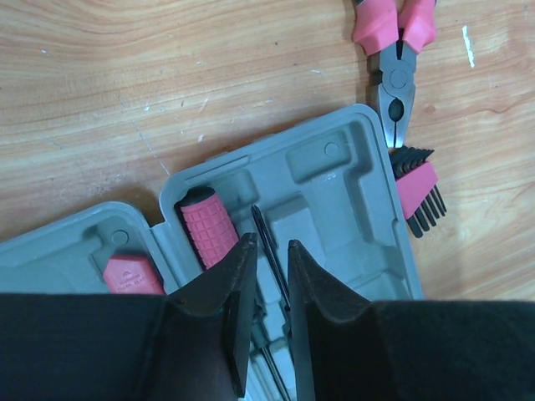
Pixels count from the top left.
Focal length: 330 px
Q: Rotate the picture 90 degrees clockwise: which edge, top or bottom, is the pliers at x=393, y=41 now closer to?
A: bottom
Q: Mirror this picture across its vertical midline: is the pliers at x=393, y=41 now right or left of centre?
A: left
